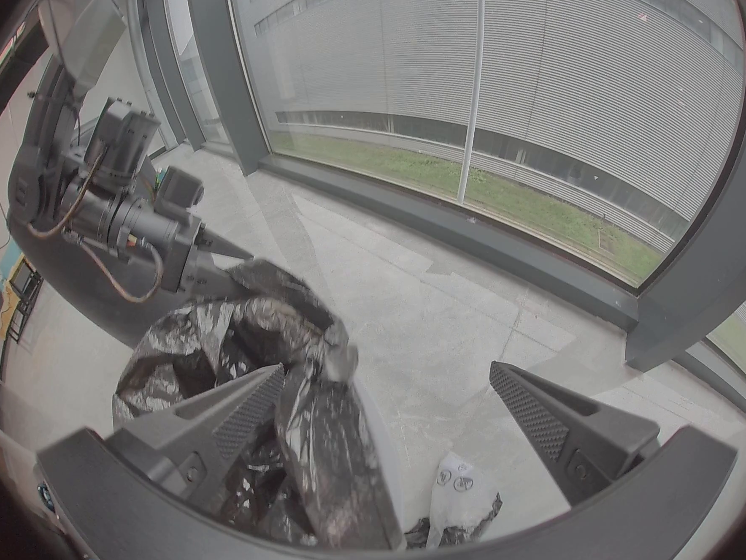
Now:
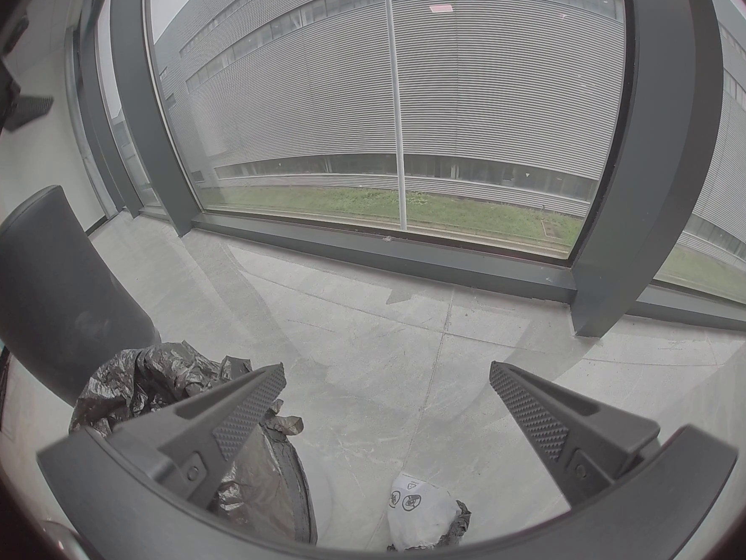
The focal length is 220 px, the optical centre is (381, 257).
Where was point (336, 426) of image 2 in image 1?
[397, 397]
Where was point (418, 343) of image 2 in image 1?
[487, 333]
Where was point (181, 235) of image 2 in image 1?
[246, 175]
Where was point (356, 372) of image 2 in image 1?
[424, 348]
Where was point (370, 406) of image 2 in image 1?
[433, 385]
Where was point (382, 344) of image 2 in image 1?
[453, 326]
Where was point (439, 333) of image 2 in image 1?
[507, 328]
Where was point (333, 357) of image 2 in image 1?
[402, 328]
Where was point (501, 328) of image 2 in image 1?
[564, 338]
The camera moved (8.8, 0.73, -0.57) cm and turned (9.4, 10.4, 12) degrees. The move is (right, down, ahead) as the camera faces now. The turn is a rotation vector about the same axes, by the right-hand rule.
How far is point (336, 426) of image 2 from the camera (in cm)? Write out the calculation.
Match in image 1: (397, 397)
Lens distortion: too large to triangulate
Estimated depth ~ 27.4 cm
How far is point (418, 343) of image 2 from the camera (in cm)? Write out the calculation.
Match in image 1: (487, 333)
Lens distortion: too large to triangulate
Estimated depth ~ 36.7 cm
